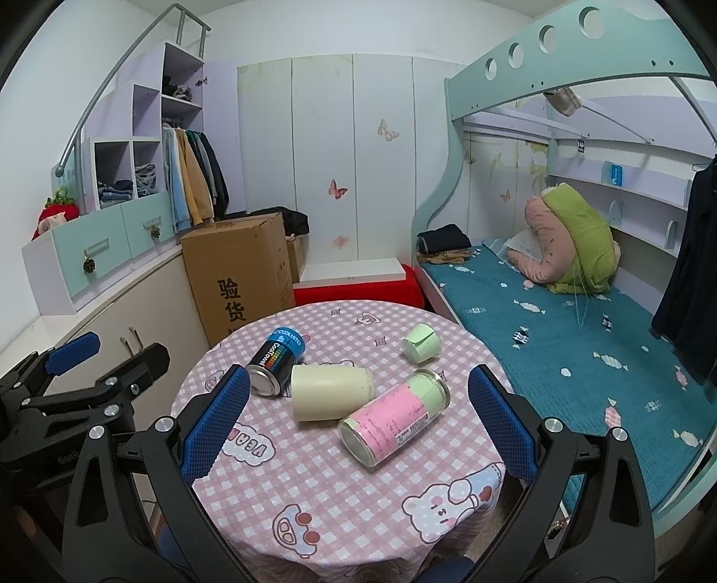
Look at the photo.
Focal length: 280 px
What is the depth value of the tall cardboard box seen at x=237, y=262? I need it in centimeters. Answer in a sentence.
Seen from the camera, the tall cardboard box seen at x=237, y=262 lies at a depth of 113.1 cm.
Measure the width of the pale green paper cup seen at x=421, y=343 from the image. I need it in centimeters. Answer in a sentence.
Side to side, the width of the pale green paper cup seen at x=421, y=343 is about 6.6 cm.
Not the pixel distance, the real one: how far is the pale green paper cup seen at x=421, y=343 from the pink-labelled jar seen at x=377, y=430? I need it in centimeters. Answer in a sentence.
From the pale green paper cup seen at x=421, y=343 to the pink-labelled jar seen at x=377, y=430 it is 19.4 cm.
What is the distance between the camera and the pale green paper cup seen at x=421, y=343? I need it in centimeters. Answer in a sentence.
The camera's distance to the pale green paper cup seen at x=421, y=343 comes out to 43.2 cm.
